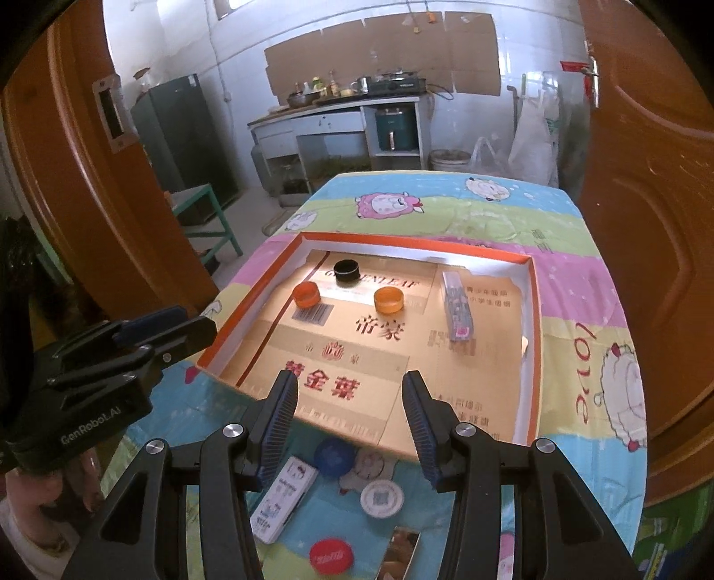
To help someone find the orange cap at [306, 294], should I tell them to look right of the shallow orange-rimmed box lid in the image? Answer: No.
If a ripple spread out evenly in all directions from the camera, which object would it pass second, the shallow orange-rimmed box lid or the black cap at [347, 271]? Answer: The black cap.
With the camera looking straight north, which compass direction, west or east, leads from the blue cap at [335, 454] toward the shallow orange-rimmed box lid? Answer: East.
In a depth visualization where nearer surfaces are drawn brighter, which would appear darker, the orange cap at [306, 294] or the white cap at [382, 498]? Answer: The orange cap.
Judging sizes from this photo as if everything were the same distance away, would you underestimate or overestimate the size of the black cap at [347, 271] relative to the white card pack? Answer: Underestimate.
